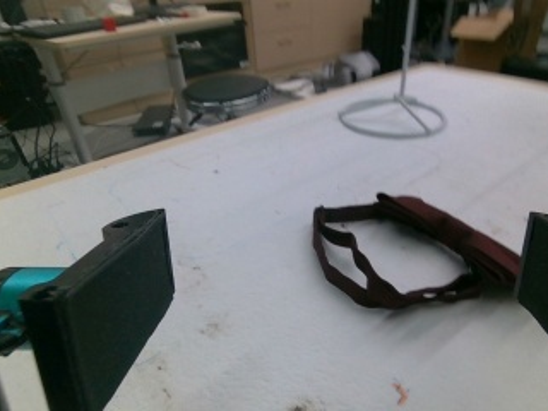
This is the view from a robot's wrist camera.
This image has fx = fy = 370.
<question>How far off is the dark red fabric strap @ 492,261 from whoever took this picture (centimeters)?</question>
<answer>That's 22.2 cm.</answer>
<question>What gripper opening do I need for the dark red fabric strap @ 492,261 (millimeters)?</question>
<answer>Just about 112 mm.</answer>
